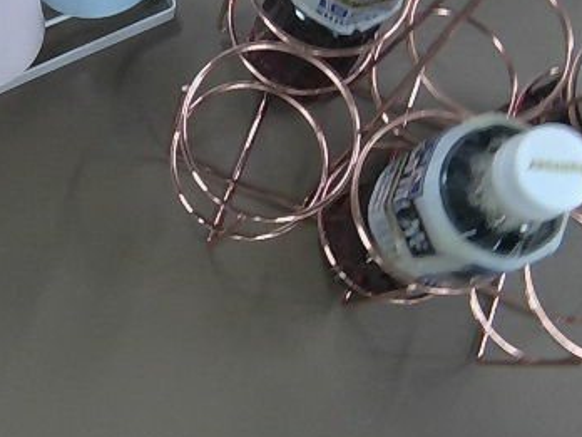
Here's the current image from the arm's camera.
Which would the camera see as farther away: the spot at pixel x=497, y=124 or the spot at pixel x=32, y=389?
spot at pixel x=32, y=389
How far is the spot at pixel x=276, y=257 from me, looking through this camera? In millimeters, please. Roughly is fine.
473
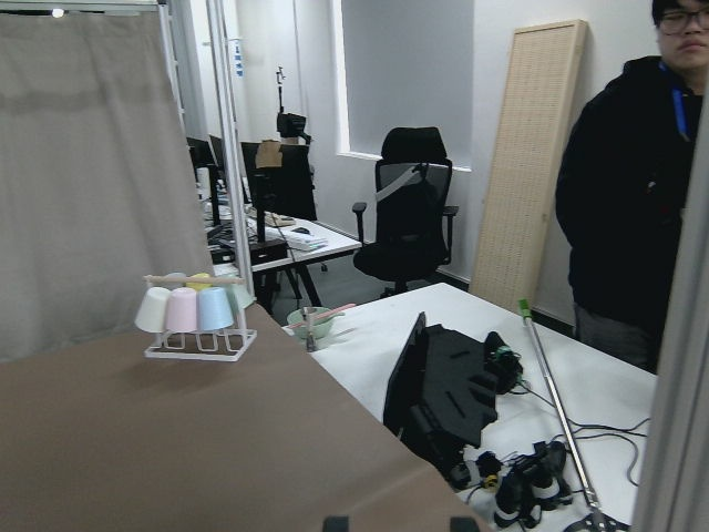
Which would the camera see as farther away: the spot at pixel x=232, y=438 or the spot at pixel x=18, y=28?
spot at pixel x=18, y=28
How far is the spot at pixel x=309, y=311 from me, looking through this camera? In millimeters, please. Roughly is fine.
1394
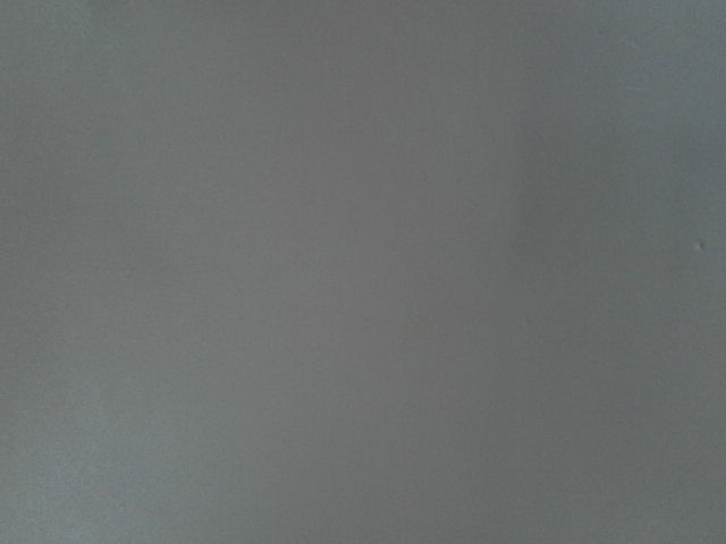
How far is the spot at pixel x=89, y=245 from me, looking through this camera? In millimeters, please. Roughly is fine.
326
